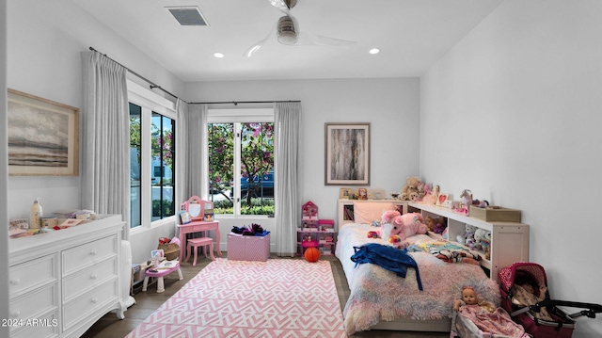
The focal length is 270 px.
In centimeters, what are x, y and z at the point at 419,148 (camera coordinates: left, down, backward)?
(-195, -34, -437)

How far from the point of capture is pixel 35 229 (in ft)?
6.22

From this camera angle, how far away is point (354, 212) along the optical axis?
4.18 m

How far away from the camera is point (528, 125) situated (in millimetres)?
2117

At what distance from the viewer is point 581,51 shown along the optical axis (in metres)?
1.70

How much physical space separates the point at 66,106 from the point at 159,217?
2061mm

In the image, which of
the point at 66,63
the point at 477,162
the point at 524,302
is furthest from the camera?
the point at 477,162

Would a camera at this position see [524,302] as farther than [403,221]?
No

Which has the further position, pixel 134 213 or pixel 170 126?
pixel 170 126

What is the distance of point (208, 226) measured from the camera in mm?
4082

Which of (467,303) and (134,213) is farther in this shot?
(134,213)

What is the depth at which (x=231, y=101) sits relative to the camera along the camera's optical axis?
4.57m

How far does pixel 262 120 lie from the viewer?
4.59 m

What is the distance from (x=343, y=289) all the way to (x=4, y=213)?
3.06m

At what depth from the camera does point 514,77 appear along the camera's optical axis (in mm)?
2264

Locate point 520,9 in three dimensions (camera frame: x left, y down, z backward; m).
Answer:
(-1.80, -1.31, -2.19)

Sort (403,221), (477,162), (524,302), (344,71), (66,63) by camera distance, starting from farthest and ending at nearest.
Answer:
(344,71)
(403,221)
(477,162)
(66,63)
(524,302)

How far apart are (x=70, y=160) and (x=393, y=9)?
324 centimetres

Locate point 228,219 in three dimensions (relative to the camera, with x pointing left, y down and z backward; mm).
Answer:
(1249, 870, -4574)

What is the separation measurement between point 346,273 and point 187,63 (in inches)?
139

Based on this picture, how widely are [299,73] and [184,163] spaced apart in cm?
237

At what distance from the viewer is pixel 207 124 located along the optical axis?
461 centimetres

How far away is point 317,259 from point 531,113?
3.05 meters
